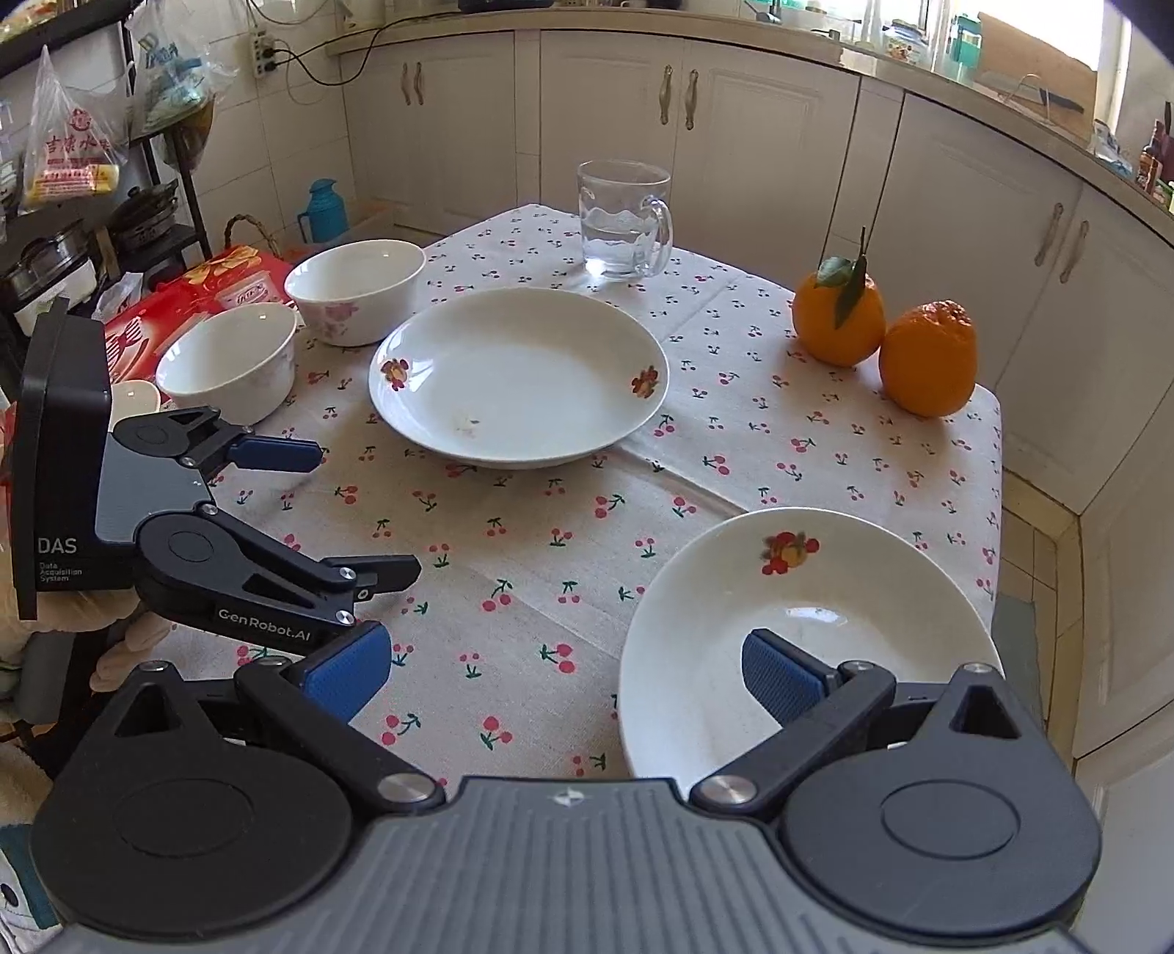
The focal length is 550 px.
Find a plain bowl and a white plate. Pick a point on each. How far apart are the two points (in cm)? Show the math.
Plain bowl: at (365, 306), depth: about 33.9 cm
White plate: at (507, 376), depth: about 36.1 cm
Difference in the image plane: about 11.0 cm
Depth difference = 36.1 - 33.9 = 2.2 cm
Distance = sqrt(difference in the image plane^2 + depth difference^2) = sqrt(11.0^2 + 2.2^2) = 11.2 cm
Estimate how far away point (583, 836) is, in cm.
4.7
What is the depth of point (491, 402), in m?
0.339
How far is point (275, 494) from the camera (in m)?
0.290
